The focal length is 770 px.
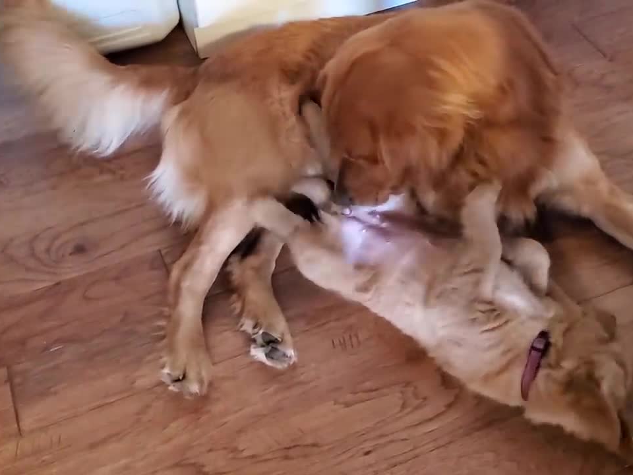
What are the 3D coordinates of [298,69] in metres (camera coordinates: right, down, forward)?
(-0.04, -0.34, 1.55)

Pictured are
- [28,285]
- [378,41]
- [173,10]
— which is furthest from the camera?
[173,10]

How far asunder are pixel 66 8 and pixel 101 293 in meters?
0.76

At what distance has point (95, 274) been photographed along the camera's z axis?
1633 millimetres

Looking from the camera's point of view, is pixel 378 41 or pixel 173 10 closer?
pixel 378 41

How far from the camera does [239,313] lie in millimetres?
1548

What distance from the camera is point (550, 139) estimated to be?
144 cm

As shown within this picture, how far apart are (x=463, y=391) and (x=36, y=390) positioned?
0.80 m

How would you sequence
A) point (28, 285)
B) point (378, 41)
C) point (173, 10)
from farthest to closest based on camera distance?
point (173, 10)
point (28, 285)
point (378, 41)

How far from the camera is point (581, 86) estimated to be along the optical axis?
1942mm

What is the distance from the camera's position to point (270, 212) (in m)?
1.55

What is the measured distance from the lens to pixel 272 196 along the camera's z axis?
1.57 meters

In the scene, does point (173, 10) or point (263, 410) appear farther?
point (173, 10)

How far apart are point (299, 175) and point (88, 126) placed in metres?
0.53

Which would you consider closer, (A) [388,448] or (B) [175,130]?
(A) [388,448]

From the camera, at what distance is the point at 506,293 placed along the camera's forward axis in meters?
1.37

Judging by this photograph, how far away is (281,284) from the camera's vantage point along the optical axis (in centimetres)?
162

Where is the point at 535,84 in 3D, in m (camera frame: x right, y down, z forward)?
(0.40, -0.28, 1.39)

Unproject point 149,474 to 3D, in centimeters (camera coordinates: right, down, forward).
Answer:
(-29, 41, 135)

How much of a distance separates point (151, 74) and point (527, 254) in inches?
34.8

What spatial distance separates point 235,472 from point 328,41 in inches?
33.4

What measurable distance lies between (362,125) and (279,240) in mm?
416

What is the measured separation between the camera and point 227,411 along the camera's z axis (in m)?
1.43
